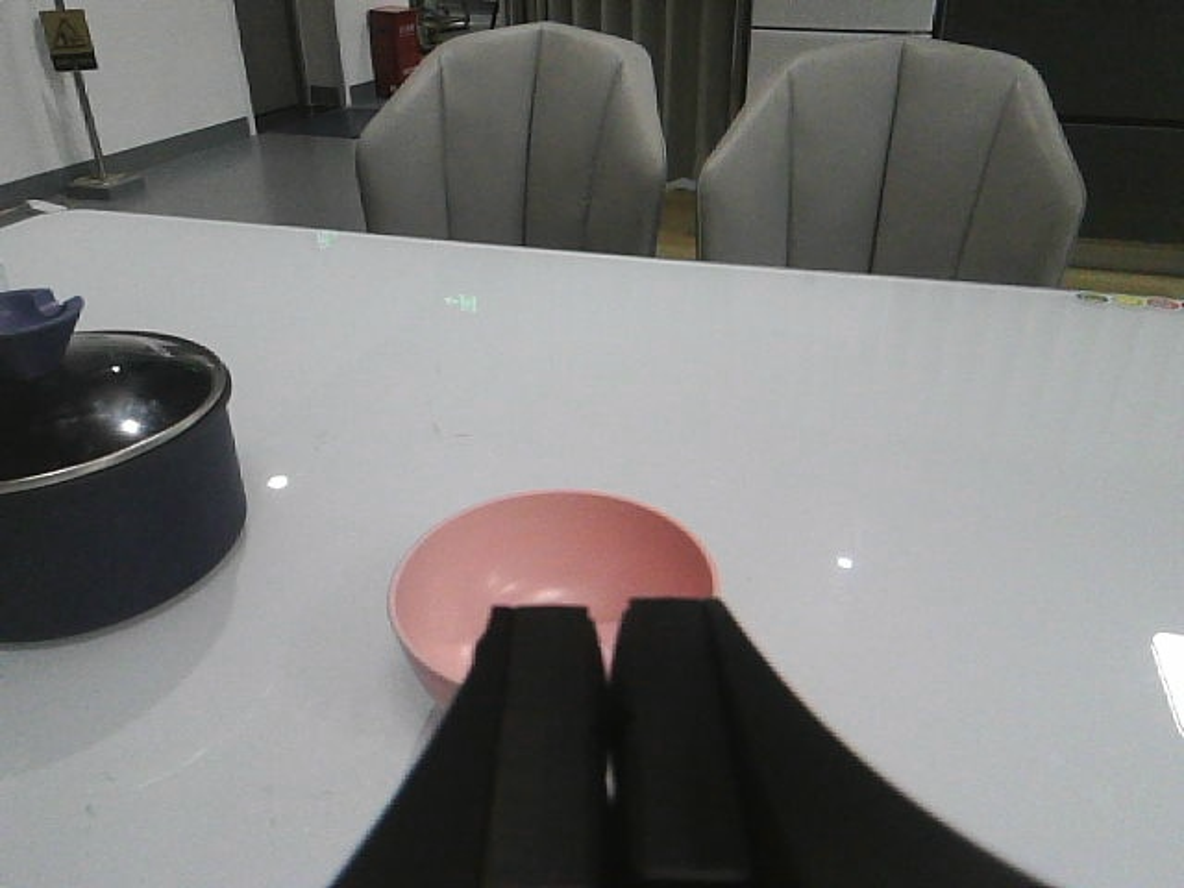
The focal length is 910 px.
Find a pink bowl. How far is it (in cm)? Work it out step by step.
Location: (552, 557)
Edges: (390, 619), (704, 549)
Size in the image = √((704 - 390)² + (619 - 549)²) = 322 px
Physical size ≈ 13.7 cm
Distance from the camera = focal length × physical size / size in the image = 910 × 13.7 / 322 = 38.7 cm
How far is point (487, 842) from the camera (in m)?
0.077
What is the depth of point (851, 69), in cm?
122.7
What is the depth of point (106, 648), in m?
0.426
